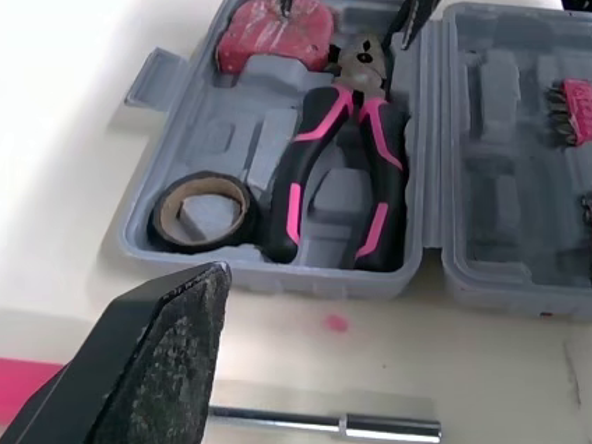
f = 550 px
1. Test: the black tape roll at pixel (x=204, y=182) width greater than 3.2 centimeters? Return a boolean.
true
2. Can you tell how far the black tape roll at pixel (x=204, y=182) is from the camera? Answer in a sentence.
I'd say 23.4 centimeters.
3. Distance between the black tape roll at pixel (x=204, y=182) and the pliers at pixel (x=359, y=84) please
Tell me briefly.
Close to 9.4 centimeters.
